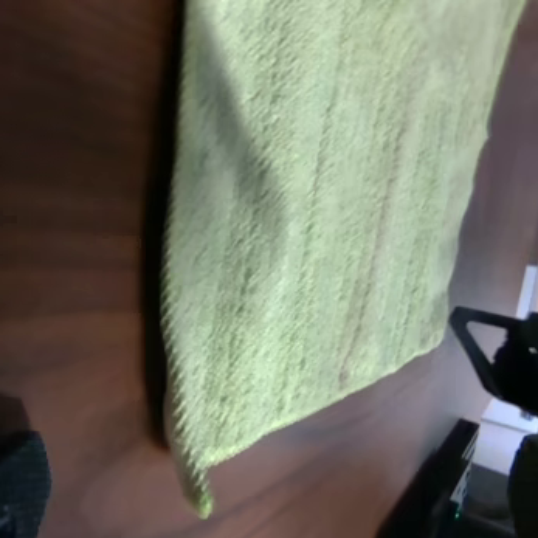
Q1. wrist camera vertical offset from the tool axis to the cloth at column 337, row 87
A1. Up by 56 millimetres.

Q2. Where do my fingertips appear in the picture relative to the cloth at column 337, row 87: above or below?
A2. Below.

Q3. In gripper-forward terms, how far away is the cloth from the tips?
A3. Approximately 108 millimetres.

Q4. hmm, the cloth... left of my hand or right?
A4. Right.

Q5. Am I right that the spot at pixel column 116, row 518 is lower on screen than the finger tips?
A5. Yes.

